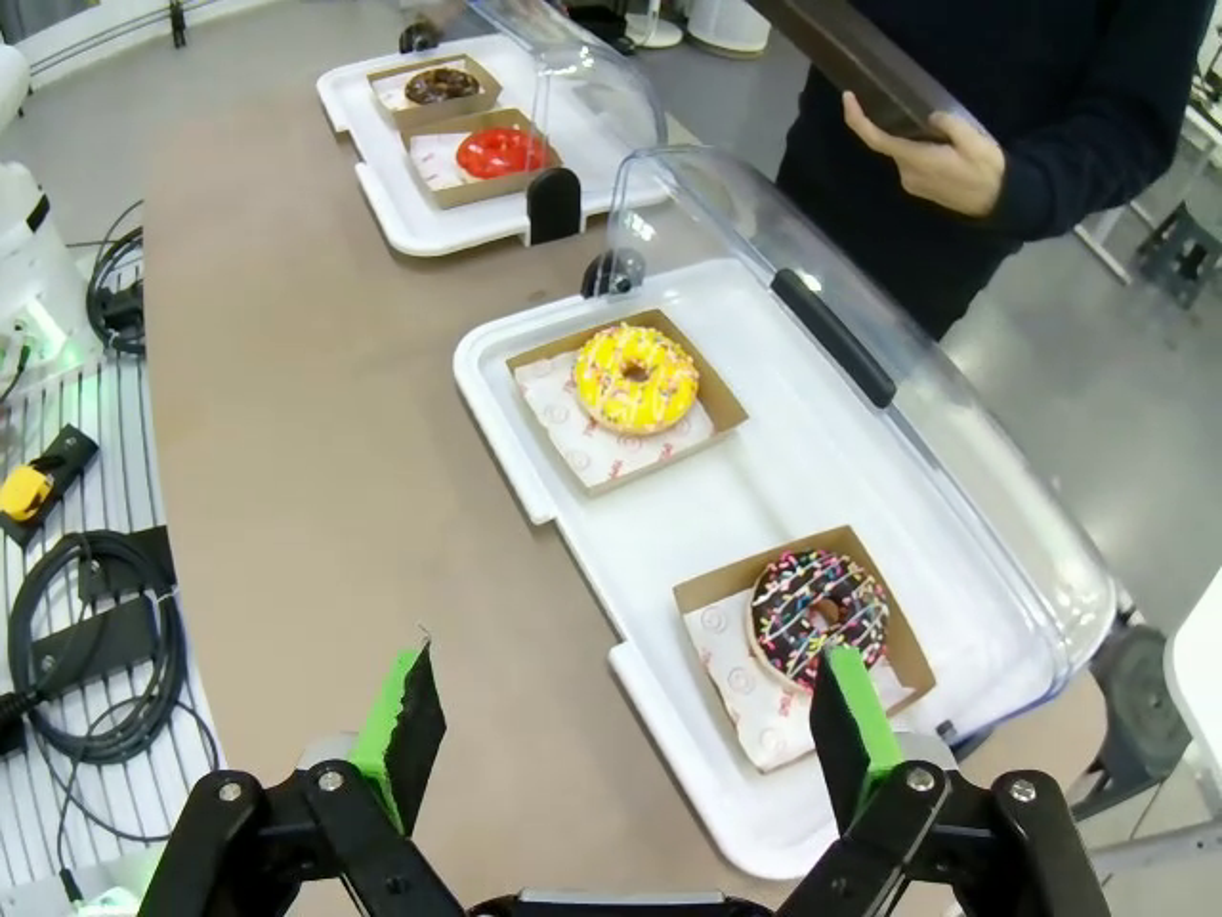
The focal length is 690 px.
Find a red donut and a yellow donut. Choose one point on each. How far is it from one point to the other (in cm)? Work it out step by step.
Red donut: at (499, 151), depth ≈ 66.3 cm
Yellow donut: at (634, 377), depth ≈ 53.7 cm
Difference in the image plane ≈ 29.4 cm
Depth difference = 66.3 - 53.7 = 12.6 cm
Straight-line distance = sqrt(difference in the image plane^2 + depth difference^2) = sqrt(29.4^2 + 12.6^2) = 32.0 cm
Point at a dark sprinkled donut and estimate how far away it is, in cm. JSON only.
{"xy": [440, 85], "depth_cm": 74.1}
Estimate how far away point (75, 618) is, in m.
0.52
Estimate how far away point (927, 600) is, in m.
0.48
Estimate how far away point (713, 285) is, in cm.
61.7
